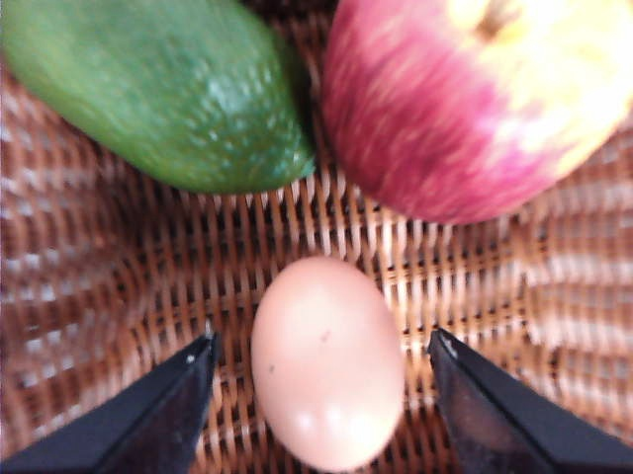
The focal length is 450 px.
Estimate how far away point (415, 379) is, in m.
0.16
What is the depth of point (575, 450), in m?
0.07
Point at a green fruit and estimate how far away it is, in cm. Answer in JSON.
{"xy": [158, 90], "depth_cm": 9.8}
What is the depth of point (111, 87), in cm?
9.6
